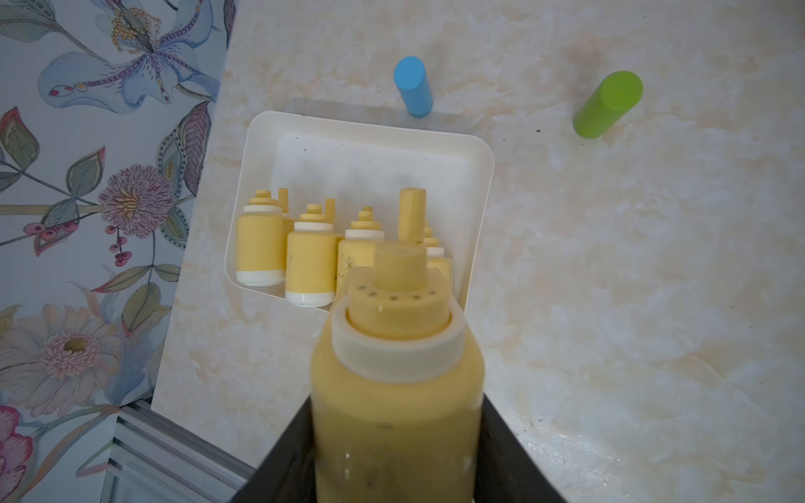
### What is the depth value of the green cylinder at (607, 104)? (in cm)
22 cm.

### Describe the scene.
A yellow bottle-shaped object with a pale collar is between dark gripper fingers in the foreground, above a beige marbled surface. Behind it, a white tray holds several similar yellow bottle-shaped objects, with a blue cylinder and a green cylinder lying outside the tray. A floral-patterned surface runs along the left side.

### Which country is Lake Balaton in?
Lake Balaton is in Hungary.

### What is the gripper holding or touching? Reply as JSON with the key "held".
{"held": "yellow bottle-shaped object with a pale collar"}

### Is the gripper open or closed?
It is closed around an object, which keeps its fingers apart.

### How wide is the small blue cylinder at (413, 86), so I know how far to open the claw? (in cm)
3 cm.

